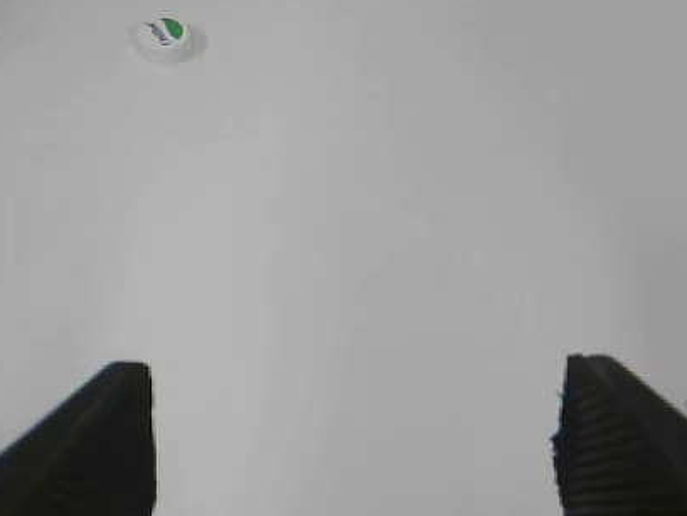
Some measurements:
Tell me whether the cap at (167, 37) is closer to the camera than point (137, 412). Nope.
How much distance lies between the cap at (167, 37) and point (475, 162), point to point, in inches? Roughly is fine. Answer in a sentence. The real-world distance between the cap at (167, 37) and point (475, 162) is approximately 8 in.
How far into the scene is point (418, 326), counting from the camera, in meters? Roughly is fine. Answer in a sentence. In camera coordinates, point (418, 326) has a depth of 0.40 m.
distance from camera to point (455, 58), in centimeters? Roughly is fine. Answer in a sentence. Relative to the camera, point (455, 58) sits at a depth of 51 cm.
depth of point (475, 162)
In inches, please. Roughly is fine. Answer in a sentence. Point (475, 162) lies at roughly 18 in from the camera.
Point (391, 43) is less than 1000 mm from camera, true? Yep.
